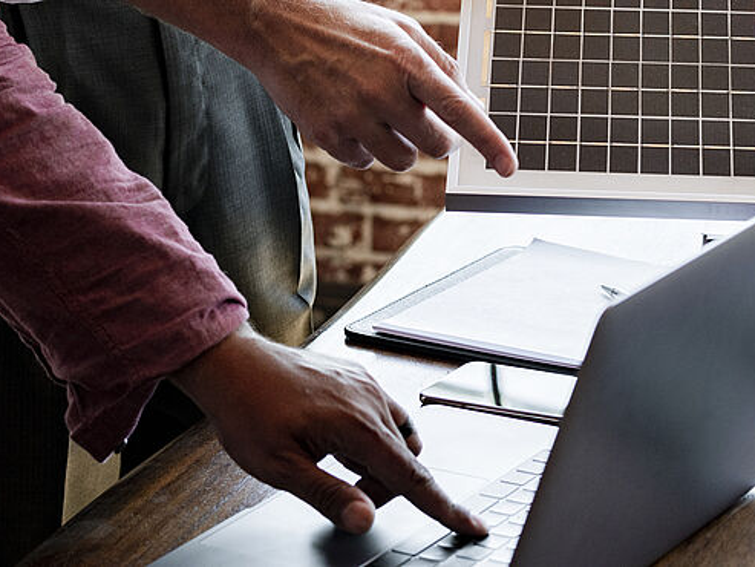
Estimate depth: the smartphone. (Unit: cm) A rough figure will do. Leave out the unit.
133

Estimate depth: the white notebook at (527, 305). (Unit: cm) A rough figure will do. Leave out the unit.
144

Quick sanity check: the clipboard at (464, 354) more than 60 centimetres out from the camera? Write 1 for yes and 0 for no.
1

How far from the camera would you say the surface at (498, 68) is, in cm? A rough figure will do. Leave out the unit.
150

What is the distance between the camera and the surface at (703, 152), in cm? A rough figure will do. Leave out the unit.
146

